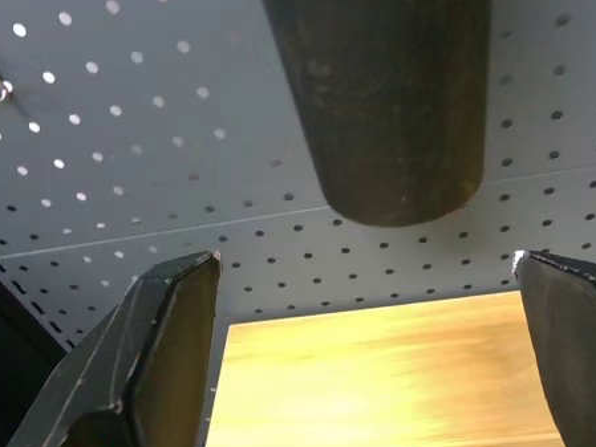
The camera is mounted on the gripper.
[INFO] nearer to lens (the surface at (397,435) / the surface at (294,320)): the surface at (397,435)
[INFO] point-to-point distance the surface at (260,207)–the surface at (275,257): 4.7 centimetres
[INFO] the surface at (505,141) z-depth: 27.0 centimetres
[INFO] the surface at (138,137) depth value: 29.8 centimetres
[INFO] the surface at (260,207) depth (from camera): 32.7 centimetres
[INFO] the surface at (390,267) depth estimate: 35.1 centimetres
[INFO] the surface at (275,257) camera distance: 35.9 centimetres
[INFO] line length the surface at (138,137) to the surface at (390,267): 17.9 centimetres
